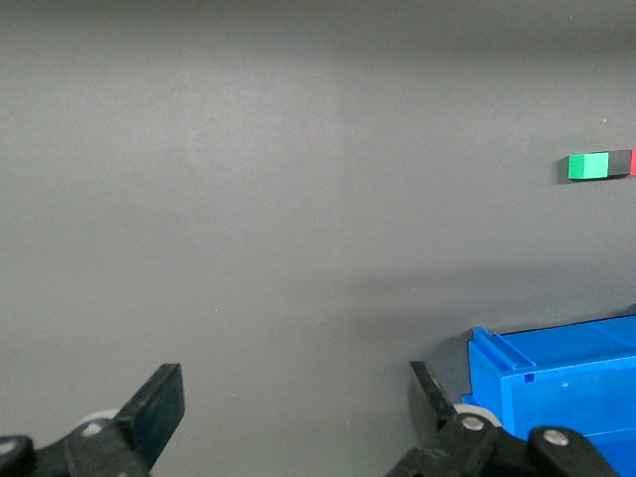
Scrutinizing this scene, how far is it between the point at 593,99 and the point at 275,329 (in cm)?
59.4

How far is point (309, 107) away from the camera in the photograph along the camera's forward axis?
21.96 inches

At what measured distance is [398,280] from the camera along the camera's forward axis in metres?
0.60

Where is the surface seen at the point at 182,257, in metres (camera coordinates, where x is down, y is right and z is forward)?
(0.023, -0.210, 0.582)

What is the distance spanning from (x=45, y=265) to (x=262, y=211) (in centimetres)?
34.0

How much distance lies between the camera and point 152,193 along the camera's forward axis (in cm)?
56.7

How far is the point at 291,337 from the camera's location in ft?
1.99

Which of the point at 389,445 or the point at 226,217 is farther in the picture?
the point at 389,445

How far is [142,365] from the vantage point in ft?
1.98

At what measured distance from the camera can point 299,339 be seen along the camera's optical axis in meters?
0.61

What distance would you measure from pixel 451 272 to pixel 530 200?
164 millimetres

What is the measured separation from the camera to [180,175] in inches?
22.28

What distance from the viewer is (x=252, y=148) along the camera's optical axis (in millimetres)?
564

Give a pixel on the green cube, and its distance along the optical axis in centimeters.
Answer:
(588, 167), 55.4 centimeters

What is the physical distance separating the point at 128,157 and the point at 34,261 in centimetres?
21.6

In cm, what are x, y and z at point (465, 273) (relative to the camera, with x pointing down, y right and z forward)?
(4.8, 22.6, 60.1)

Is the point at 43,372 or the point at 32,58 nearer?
the point at 32,58

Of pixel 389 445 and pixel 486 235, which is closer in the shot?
pixel 486 235
